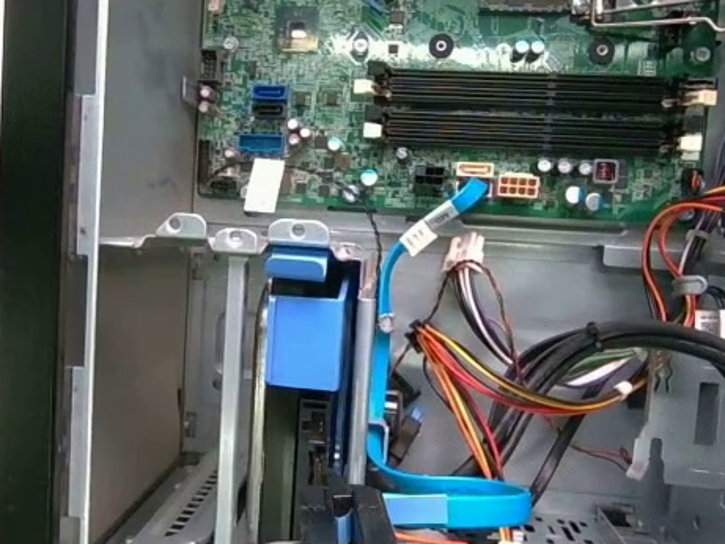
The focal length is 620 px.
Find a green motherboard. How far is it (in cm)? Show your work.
Pixel: (401, 49)
Opposite edges: (203, 53), (716, 53)
Size in the image = 716 − 203 = 513 px
True size ≈ 24.3 cm
Distance from the camera = focal length × true size ÷ size in the image = 620 × 24.3 ÷ 513 = 29.4 cm
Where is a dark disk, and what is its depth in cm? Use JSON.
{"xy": [442, 46], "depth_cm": 30.3}
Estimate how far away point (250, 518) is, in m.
0.190
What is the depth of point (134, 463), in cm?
26.3
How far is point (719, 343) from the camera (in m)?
0.224
